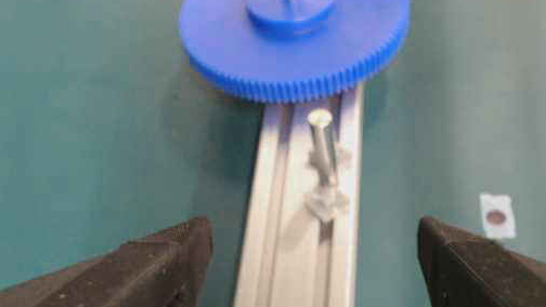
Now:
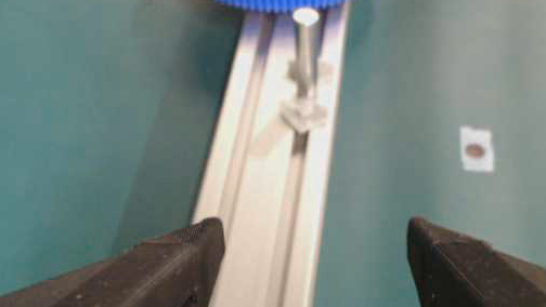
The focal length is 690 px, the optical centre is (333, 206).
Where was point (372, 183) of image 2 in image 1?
[398, 260]
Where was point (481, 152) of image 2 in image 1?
[502, 219]
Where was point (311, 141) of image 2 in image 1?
[336, 227]
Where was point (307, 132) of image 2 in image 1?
[331, 220]
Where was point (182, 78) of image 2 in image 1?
[211, 170]
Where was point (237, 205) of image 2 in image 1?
[272, 298]
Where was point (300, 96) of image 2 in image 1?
[322, 185]
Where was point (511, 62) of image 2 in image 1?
[524, 122]
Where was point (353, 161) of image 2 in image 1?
[379, 239]
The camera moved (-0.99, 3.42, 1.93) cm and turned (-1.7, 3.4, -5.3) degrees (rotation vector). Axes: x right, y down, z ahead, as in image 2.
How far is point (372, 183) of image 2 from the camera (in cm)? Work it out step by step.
In image 1: (398, 260)
Lens distortion: small
Corrected for the turn = (398, 260) rotated by (1.7, -3.4, 5.3) degrees = (353, 243)
Parallax in y = 243 - 183 = 60 px
Pixels from centre = 243 - 206 = 37 px
Depth = (focal length · move down - pixels from centre · move ahead) / parallax = (690 · 3.42 - 37 · 1.93) / 60 = (2359.8 - 71.41) / 60 = 2288.39 / 60 = 38.1 cm
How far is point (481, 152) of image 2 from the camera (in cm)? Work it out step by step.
In image 1: (502, 219)
Lens distortion: small
Corrected for the turn = (502, 219) rotated by (1.7, -3.4, 5.3) degrees = (458, 212)
Parallax in y = 212 - 152 = 60 px
Pixels from centre = 212 - 206 = 6 px
Depth = (focal length · move down - pixels from centre · move ahead) / parallax = (690 · 3.42 - 6 · 1.93) / 60 = (2359.8 - 11.58) / 60 = 2348.22 / 60 = 39.1 cm
